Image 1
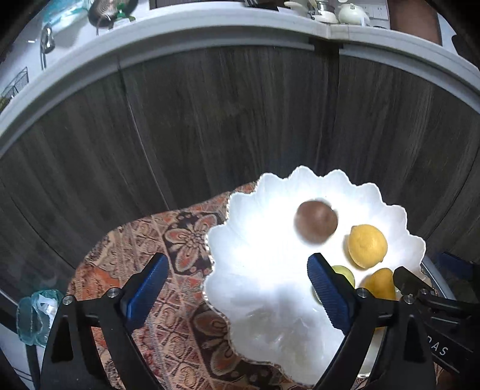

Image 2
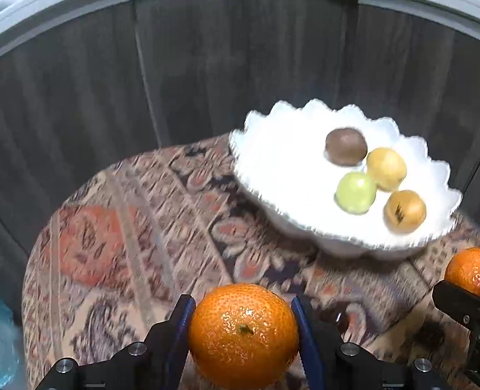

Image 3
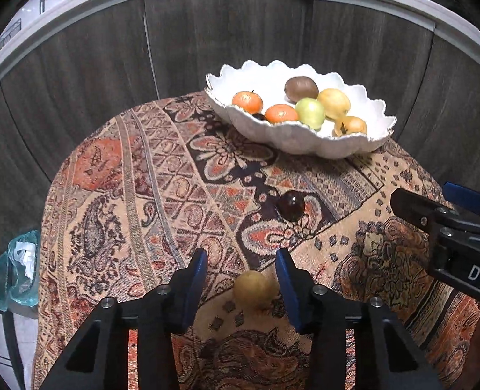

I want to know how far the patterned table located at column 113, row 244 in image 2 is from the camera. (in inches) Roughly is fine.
10 inches from the camera.
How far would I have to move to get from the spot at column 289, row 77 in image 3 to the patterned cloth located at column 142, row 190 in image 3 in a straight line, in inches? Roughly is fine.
The distance is about 13 inches.
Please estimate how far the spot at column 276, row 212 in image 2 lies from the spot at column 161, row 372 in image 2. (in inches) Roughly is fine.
roughly 6 inches
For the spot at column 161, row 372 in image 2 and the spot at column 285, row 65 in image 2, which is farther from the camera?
Looks like the spot at column 285, row 65 in image 2.
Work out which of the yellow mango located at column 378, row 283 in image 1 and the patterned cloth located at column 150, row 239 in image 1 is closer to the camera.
The yellow mango is nearer the lens.
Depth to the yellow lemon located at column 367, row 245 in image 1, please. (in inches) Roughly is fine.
That's 7 inches.
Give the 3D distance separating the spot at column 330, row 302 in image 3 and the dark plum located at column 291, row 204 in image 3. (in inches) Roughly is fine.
My estimate is 4 inches.
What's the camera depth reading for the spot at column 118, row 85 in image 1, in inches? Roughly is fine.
8 inches from the camera.
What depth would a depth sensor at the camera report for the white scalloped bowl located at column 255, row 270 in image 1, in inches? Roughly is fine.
About 8 inches from the camera.
